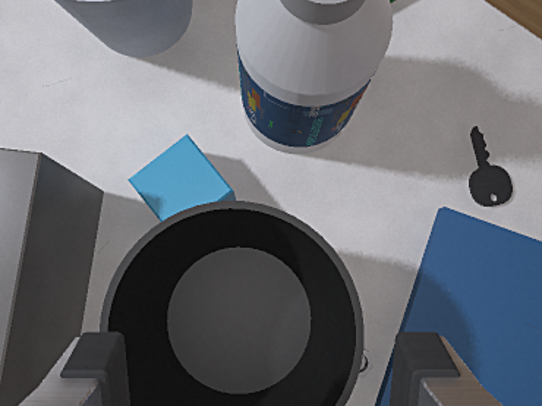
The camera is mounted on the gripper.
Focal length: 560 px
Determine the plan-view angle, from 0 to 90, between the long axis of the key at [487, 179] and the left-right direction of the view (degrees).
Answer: 79°
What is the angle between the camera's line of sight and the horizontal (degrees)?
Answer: 81°
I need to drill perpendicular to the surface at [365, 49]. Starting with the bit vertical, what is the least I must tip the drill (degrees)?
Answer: 59°
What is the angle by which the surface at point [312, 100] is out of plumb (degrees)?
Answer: 1°
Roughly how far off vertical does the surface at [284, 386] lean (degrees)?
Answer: 13°
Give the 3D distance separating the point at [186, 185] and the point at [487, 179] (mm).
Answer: 149 mm
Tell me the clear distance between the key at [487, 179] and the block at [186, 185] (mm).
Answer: 117 mm
